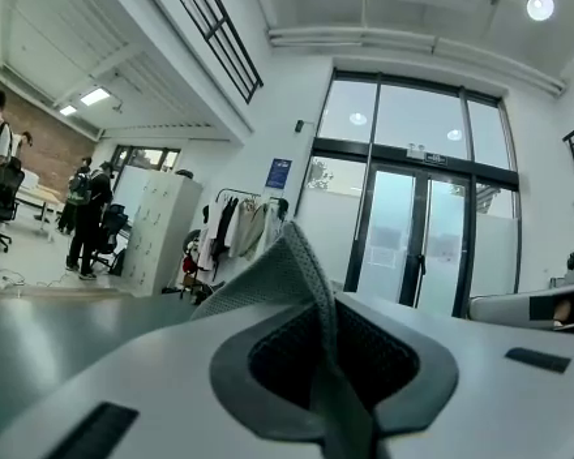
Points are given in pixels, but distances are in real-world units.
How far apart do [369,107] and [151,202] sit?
4.148 m

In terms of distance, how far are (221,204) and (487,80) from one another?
217.94 inches

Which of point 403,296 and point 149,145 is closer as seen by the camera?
point 403,296

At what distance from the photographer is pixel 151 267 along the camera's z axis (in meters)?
2.821

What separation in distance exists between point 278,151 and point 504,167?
411.2 centimetres

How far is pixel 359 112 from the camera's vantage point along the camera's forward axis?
307.7 centimetres

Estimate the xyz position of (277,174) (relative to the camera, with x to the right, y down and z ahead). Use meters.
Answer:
(-0.161, -0.824, 2.908)

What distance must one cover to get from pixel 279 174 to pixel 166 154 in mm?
3087

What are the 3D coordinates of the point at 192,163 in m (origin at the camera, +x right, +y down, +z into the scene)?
(-1.776, -1.159, 3.466)

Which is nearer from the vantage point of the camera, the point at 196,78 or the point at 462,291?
the point at 196,78

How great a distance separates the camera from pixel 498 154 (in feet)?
7.181

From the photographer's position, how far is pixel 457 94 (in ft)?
8.323

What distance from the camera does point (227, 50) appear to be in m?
2.365

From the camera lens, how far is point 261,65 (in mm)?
3242

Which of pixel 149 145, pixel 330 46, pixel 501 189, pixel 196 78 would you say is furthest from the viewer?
pixel 149 145

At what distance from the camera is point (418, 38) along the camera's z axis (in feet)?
6.953

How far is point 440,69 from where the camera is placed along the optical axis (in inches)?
92.73

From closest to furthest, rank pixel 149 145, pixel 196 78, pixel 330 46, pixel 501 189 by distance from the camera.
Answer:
pixel 196 78, pixel 501 189, pixel 330 46, pixel 149 145

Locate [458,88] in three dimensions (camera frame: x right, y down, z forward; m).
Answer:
(3.505, -2.927, 2.508)

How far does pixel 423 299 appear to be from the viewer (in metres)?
2.377

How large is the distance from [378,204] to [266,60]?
3.759 m

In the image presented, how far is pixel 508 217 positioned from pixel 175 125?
648.1 centimetres

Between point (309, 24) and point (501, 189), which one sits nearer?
point (501, 189)
